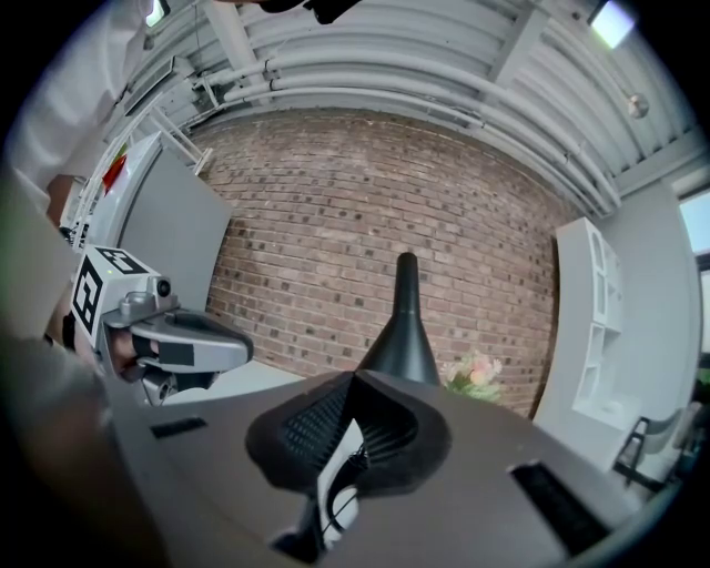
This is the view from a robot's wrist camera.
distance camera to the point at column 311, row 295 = 766 millimeters
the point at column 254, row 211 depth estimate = 818 millimeters
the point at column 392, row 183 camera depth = 829 millimeters
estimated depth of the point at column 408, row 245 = 790 millimeters
